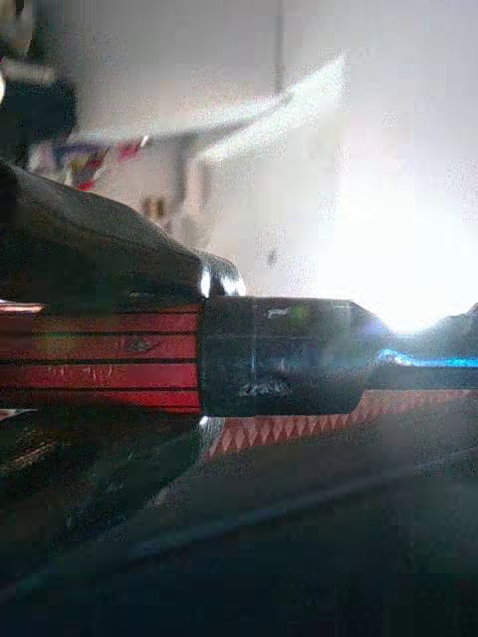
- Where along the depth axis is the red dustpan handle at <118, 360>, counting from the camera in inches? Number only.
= 2.8
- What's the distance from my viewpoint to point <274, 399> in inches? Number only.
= 3.0
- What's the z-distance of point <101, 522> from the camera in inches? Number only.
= 2.4
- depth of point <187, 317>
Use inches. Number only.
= 2.8
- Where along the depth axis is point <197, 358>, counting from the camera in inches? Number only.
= 2.7
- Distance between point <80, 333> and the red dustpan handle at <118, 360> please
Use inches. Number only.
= 0.3
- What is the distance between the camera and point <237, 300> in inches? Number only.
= 3.0
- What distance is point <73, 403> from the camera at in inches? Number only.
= 2.8
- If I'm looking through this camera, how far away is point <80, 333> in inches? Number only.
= 2.8
